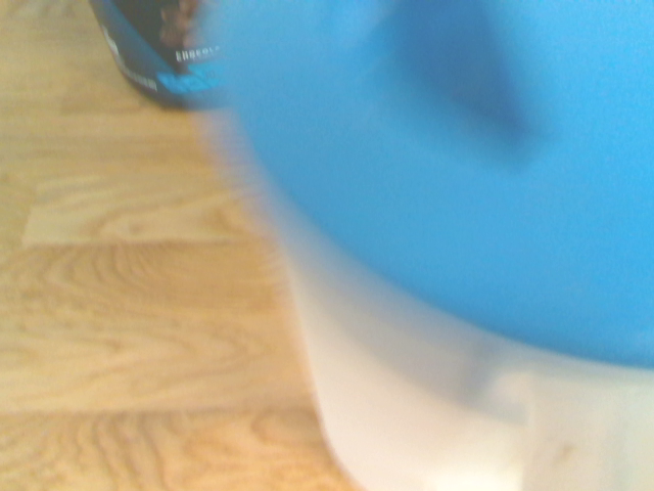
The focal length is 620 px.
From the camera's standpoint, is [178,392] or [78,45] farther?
[78,45]

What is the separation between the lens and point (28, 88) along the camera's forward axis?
1.376 feet

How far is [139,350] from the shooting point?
1.071 ft

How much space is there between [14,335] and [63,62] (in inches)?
7.84

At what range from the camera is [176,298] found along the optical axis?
341mm

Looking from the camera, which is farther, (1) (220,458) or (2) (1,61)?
(2) (1,61)

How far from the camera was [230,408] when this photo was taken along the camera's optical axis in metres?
0.31

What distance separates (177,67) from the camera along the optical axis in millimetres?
365

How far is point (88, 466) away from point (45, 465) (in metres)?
0.02

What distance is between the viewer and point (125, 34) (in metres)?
0.36

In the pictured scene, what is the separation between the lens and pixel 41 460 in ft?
0.98

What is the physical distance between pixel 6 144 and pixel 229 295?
18.3 cm

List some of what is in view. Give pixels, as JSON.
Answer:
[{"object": "blurred blue lid", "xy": [461, 154]}]

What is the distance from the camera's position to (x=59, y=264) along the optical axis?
353mm

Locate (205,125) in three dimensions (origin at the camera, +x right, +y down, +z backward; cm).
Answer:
(-7.9, -7.4, -39.9)

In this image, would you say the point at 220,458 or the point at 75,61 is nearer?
the point at 220,458

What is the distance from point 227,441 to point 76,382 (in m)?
0.09

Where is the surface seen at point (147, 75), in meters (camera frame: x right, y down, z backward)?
(-0.109, -0.100, -0.377)
